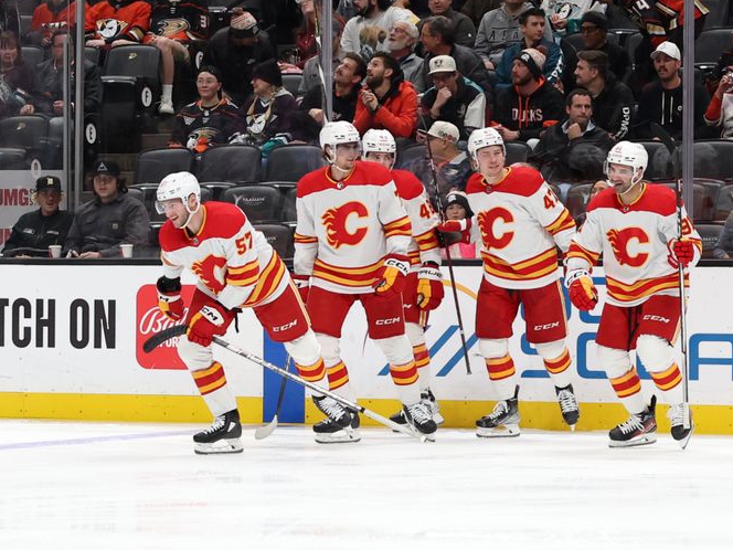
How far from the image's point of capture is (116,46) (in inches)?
750

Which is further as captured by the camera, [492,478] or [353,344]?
[353,344]

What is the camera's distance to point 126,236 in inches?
618

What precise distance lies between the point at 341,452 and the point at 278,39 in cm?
589

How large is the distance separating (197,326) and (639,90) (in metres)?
4.06

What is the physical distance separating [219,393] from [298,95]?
3877mm

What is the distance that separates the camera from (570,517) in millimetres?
8947

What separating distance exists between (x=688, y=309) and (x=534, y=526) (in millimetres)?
5408

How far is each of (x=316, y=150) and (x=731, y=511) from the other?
698 centimetres

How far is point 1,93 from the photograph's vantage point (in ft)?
52.6

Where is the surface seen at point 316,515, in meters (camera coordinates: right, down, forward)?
(-0.16, 0.77, 9.04)

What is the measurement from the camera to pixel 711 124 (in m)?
14.7

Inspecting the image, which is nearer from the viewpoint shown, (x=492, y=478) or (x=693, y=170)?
(x=492, y=478)

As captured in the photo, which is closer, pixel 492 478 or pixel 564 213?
pixel 492 478

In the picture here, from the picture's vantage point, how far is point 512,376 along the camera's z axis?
13919mm

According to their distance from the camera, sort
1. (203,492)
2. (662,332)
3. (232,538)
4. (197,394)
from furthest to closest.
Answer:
1. (197,394)
2. (662,332)
3. (203,492)
4. (232,538)

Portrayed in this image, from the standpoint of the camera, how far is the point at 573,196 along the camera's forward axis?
14549 millimetres

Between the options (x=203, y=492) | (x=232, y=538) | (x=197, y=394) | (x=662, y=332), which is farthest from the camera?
(x=197, y=394)

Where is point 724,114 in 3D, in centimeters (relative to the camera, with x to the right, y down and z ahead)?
(194, -87, 1518)

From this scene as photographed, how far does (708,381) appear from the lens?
13.9 m

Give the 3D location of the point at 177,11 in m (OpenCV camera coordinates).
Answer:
(-1.31, -1.82, 19.42)

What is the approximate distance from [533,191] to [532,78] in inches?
109

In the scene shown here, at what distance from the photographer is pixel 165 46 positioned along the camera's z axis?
18916mm
